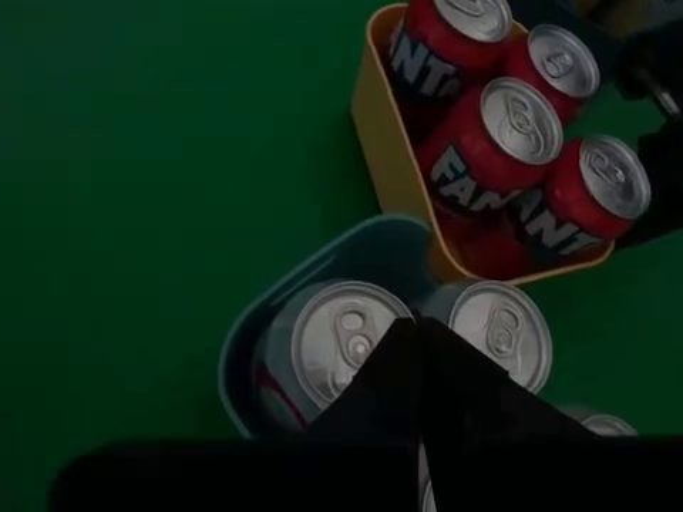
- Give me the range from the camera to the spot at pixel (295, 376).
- The camera is 0.182 meters from the spot at pixel (295, 376).
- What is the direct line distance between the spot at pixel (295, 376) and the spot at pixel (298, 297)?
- It comes to 0.035 meters.
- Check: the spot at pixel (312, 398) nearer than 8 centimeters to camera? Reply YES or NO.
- NO
